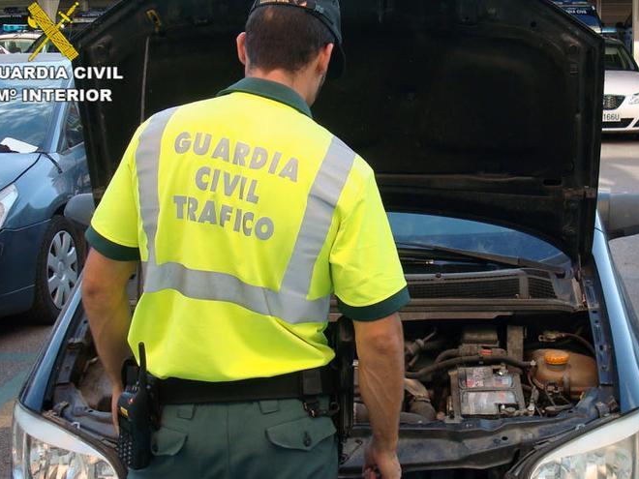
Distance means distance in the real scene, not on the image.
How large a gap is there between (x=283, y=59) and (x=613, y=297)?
1670 millimetres

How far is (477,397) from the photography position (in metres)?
3.08

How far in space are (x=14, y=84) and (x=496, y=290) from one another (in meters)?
5.07

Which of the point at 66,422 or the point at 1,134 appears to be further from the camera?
the point at 1,134

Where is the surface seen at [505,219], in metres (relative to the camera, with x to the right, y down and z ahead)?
(0.73, -0.08, 3.73)

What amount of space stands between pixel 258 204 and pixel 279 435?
51cm

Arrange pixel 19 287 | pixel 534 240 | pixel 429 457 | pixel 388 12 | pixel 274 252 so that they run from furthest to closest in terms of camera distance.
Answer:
pixel 19 287
pixel 534 240
pixel 388 12
pixel 429 457
pixel 274 252

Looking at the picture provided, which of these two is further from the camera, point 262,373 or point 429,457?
point 429,457

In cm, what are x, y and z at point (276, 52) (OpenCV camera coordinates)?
(-9, -41, 211)

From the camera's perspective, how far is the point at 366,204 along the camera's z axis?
2033 millimetres

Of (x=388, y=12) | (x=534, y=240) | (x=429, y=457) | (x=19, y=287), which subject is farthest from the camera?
(x=19, y=287)

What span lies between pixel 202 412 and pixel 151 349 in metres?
0.20

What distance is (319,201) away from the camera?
202cm

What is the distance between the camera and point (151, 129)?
7.02ft

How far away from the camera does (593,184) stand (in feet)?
10.8

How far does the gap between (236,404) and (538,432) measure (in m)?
0.92

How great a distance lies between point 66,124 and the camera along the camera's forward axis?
7.01 metres

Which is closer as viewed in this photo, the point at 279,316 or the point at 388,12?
the point at 279,316

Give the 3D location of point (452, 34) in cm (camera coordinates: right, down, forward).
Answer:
(45, -69, 320)

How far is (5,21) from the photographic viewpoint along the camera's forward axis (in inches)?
1152

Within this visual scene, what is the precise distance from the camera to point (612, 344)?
2.96 meters

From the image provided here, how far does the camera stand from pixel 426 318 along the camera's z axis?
11.2ft

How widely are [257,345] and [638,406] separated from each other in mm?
1165
